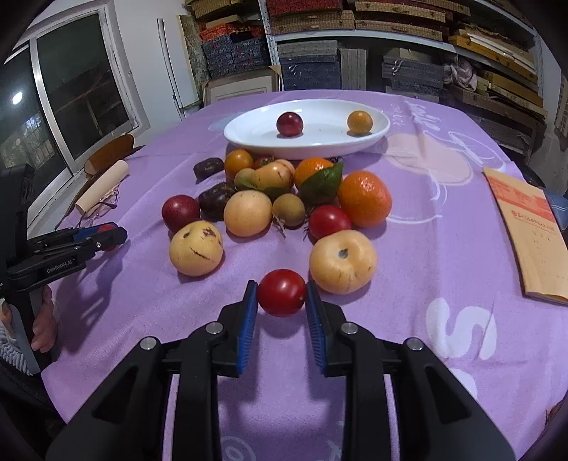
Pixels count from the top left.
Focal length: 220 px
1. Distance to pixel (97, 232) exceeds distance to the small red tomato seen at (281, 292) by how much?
approximately 51mm
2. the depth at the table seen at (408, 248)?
approximately 156mm
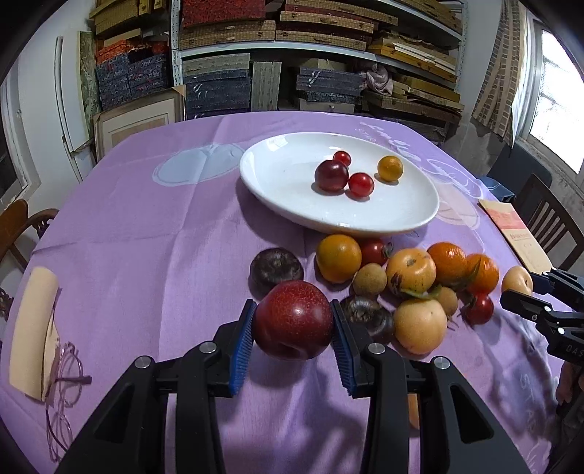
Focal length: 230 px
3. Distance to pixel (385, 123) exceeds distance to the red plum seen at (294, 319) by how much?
approximately 519mm
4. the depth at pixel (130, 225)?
approximately 226mm
